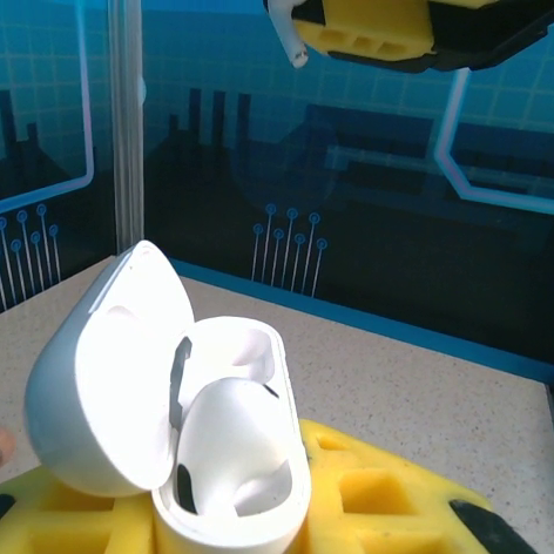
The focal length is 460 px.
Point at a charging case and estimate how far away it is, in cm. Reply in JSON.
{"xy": [101, 398], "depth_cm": 5.2}
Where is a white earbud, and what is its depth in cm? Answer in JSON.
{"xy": [235, 434], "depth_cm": 5.6}
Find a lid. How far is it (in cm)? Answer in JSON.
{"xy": [141, 313], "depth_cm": 7.6}
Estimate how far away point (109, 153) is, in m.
0.793
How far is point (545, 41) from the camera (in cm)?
51.0
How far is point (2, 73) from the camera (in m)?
0.579
